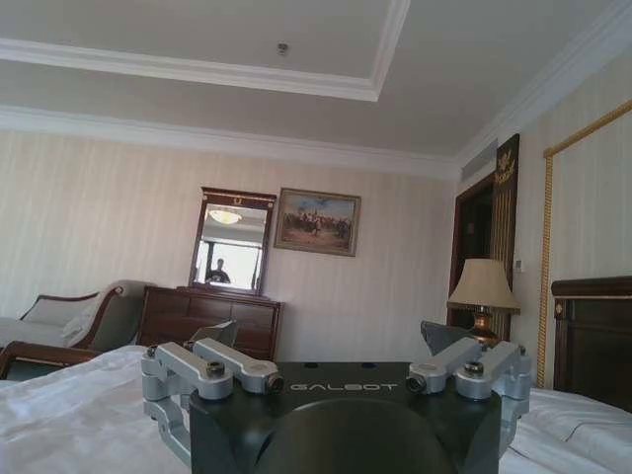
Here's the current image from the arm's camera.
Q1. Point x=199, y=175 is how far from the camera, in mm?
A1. 3912 millimetres

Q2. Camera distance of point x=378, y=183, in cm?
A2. 388.8 centimetres

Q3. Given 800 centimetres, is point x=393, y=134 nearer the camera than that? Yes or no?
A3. Yes

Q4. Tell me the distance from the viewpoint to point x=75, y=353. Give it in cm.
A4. 179.1 centimetres

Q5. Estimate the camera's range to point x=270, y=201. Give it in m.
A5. 3.810 metres

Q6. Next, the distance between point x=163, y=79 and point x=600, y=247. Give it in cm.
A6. 306.6 centimetres

